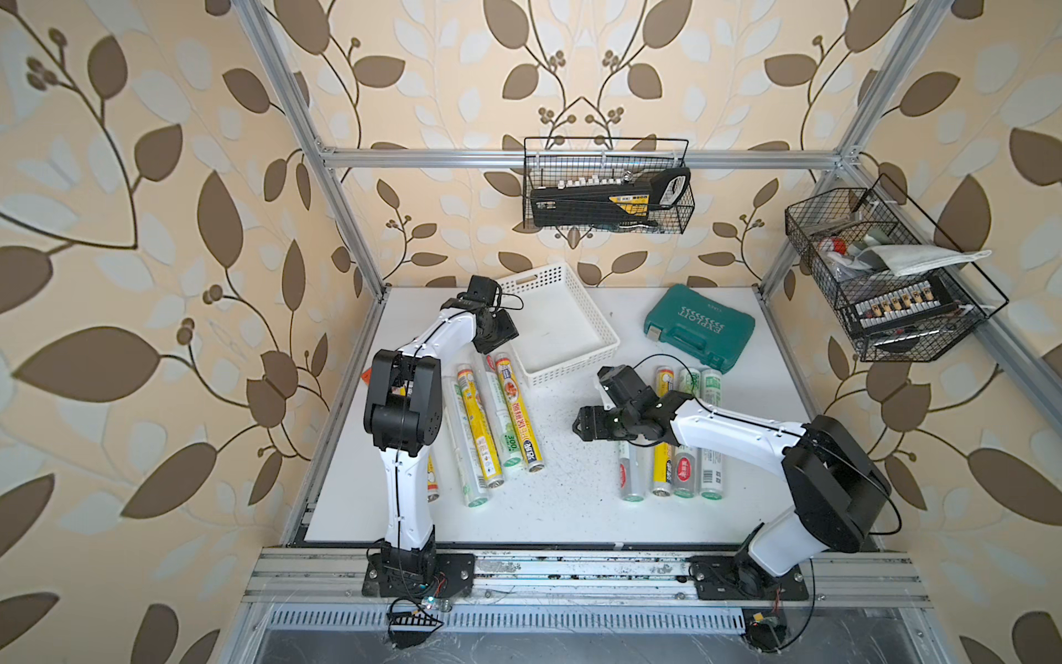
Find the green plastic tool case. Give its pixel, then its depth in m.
(701, 328), 1.073 m
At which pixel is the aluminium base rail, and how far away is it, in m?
(276, 579), 0.759 m
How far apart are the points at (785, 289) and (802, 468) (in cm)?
90.3
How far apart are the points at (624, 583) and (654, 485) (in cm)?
18.8
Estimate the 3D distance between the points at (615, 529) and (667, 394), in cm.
32.7
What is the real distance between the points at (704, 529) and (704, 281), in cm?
71.8
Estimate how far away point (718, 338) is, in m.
1.06
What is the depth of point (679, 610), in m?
0.73
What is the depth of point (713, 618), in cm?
71.6
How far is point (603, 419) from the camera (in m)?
0.80
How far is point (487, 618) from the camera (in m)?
0.72
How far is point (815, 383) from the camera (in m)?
1.08
